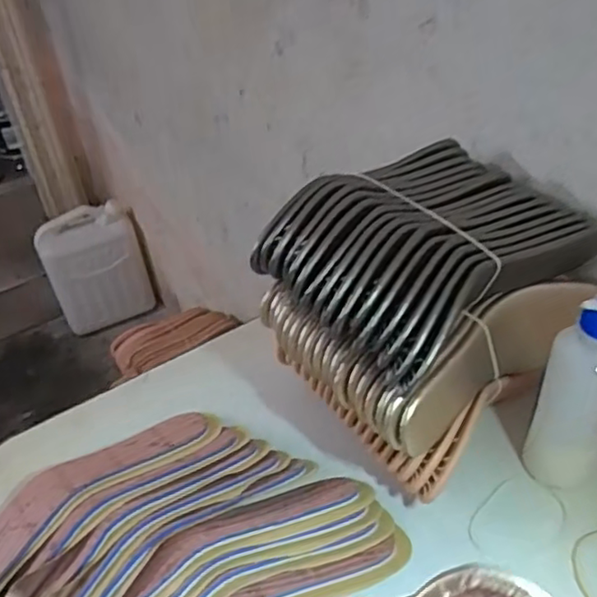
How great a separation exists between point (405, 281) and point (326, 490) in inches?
7.69

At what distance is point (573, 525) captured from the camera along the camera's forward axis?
1.648 ft

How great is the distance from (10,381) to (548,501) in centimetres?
159.2

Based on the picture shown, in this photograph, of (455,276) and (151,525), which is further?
(151,525)

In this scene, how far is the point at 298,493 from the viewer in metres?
0.527

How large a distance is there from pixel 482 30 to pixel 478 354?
0.920 feet

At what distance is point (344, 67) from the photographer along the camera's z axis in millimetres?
735

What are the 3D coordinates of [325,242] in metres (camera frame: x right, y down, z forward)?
(0.019, -0.040, 0.458)

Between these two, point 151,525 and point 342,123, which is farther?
point 342,123

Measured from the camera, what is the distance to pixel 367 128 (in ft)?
2.444

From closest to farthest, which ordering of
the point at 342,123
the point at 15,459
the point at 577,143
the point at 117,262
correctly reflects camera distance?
1. the point at 577,143
2. the point at 15,459
3. the point at 342,123
4. the point at 117,262

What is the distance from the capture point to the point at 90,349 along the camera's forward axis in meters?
1.849

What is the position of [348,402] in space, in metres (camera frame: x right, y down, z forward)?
(0.038, 0.080, 0.488)

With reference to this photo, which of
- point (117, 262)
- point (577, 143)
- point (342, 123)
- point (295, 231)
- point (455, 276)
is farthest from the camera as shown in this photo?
point (117, 262)

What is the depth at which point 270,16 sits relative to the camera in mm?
833

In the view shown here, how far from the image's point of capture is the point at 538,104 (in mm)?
544

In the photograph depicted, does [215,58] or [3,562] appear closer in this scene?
[3,562]

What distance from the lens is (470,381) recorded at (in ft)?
1.685

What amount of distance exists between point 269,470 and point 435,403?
147mm

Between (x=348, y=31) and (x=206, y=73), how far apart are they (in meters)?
0.408

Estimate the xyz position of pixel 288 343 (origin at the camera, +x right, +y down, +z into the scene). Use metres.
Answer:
(-0.009, 0.037, 0.530)

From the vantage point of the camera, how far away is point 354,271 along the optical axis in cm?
43.5

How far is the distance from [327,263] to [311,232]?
0.033m
